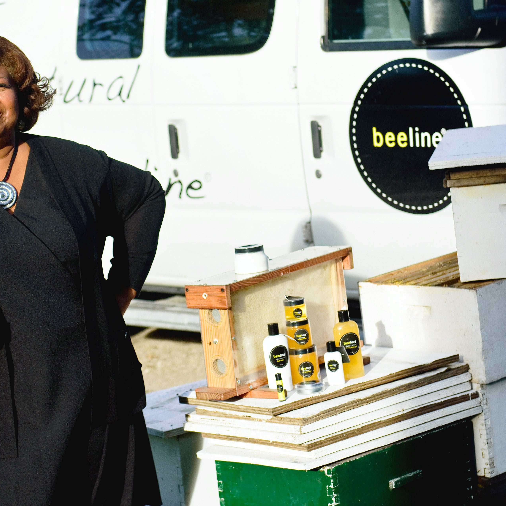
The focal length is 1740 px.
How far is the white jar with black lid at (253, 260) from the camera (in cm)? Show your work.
Opposite edges: (234, 259), (268, 259)
True size ~ 10.5 cm
Apparent size = 268 - 234 = 34 px
Distance = focal length * true size / apparent size = 1740 * 10.5 / 34 = 537.4 cm
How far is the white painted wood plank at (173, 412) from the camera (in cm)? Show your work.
Opposite edges: (146, 401), (205, 386)
True size ~ 21.9 cm
Apparent size = sqrt((205 - 146)**2 + (401 - 386)**2) = 61 px
Distance = focal length * true size / apparent size = 1740 * 21.9 / 61 = 624.7 cm
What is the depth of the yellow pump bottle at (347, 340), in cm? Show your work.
Opposite edges: (341, 309), (353, 378)
True size ~ 22.2 cm
Apparent size = sqrt((353 - 341)**2 + (378 - 309)**2) = 70 px
Distance = focal length * true size / apparent size = 1740 * 22.2 / 70 = 551.8 cm
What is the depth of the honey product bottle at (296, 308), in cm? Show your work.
Opposite edges: (295, 296), (295, 320)
True size ~ 7.5 cm
Apparent size = 320 - 296 = 24 px
Distance = focal length * true size / apparent size = 1740 * 7.5 / 24 = 543.8 cm
